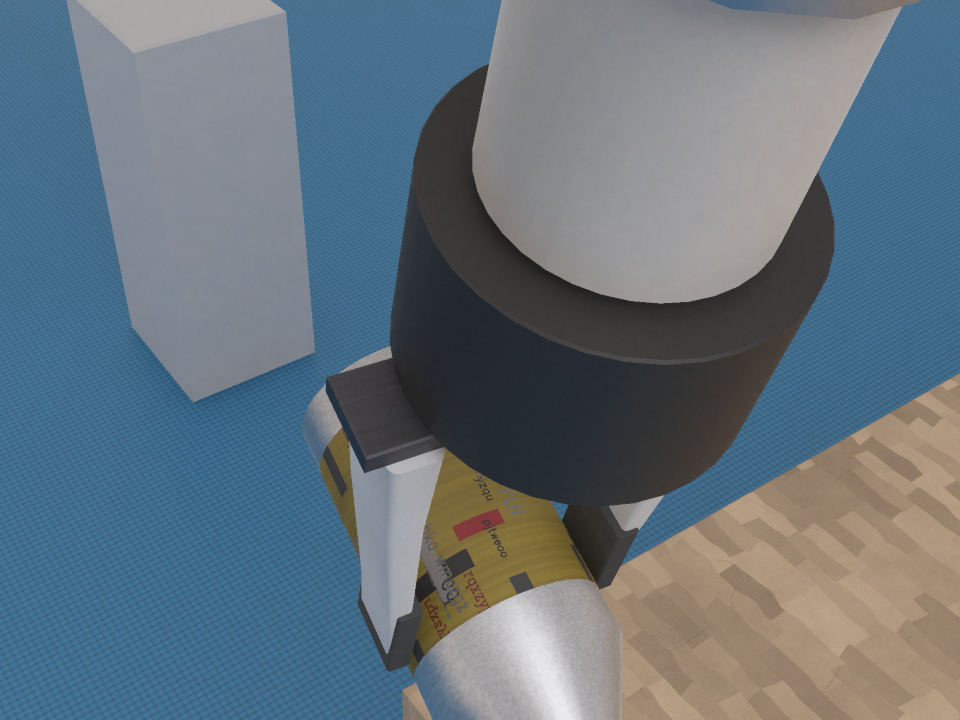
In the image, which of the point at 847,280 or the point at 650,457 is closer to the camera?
the point at 650,457

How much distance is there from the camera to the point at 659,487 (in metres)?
0.245

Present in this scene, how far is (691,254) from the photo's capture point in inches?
7.91

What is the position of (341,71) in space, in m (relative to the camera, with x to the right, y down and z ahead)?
(-0.299, -0.622, 2.771)

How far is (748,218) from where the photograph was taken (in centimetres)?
19.7

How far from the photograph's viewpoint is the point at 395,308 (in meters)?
0.251

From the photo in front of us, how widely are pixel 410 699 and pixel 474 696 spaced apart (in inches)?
11.62

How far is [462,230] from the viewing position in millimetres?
217

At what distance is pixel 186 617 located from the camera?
1632 mm

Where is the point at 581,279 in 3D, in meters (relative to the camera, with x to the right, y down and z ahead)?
(0.016, -0.013, 0.209)

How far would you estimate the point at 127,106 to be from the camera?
1.671 metres

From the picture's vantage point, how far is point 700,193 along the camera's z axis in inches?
7.45

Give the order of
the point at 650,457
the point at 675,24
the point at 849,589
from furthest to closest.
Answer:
the point at 849,589
the point at 650,457
the point at 675,24

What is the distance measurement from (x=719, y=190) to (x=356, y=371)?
9.4 cm

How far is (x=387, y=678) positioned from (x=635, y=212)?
56.62 inches

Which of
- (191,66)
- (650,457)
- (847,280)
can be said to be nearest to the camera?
(650,457)

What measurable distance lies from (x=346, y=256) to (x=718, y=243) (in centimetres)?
206.8

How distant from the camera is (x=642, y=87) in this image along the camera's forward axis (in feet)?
0.575

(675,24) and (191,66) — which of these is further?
(191,66)

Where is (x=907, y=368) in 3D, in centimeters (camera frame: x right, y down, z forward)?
(67.7, 1.3, 203.5)

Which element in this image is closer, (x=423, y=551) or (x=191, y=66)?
(x=423, y=551)

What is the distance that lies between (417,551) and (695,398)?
9.5cm

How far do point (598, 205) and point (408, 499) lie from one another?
0.092m
